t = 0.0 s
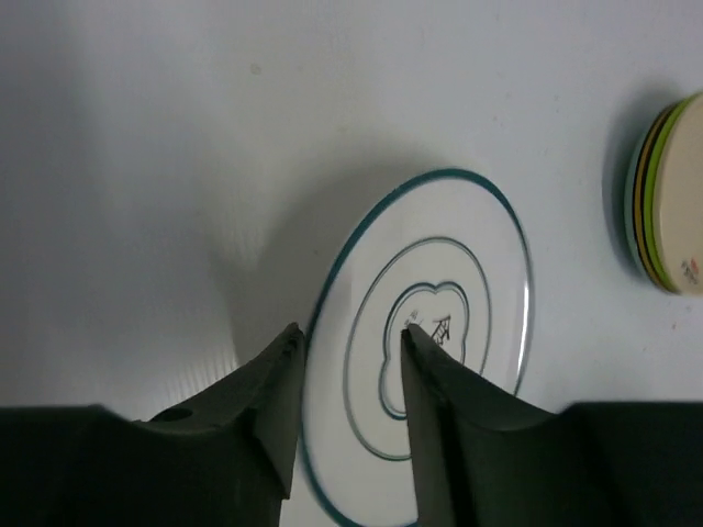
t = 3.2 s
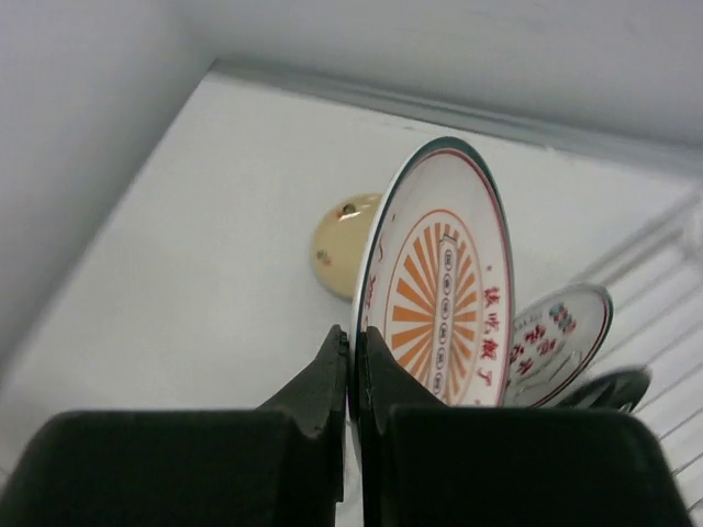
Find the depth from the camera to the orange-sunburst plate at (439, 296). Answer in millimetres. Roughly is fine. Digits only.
192

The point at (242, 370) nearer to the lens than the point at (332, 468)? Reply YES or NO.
NO

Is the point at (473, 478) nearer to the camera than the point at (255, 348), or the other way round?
point at (473, 478)

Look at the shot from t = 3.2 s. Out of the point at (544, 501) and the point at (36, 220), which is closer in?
point at (544, 501)

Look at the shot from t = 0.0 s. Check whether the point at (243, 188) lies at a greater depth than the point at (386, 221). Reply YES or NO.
NO

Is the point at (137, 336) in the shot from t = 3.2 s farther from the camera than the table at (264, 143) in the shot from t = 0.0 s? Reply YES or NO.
YES

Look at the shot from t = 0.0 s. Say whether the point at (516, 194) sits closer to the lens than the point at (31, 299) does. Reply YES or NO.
NO

